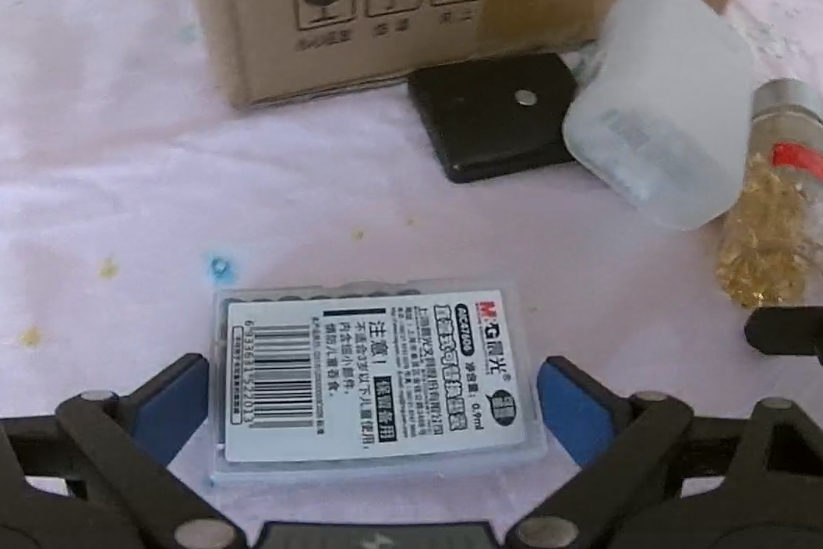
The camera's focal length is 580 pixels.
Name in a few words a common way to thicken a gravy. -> Stir in a cornstarch slurry.
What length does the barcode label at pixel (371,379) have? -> About 8 centimeters
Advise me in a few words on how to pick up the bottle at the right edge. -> Grip gently and keep it upright.
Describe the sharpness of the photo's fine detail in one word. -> Soft
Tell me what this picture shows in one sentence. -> A gripper reaches toward a clear, labelled plastic pack on a pale pink cloth, with a cardboard box, a black case, a translucent container and a bottle of gold-coloured bits behind it.
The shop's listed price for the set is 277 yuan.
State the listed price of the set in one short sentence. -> The set is listed at 277 yuan.
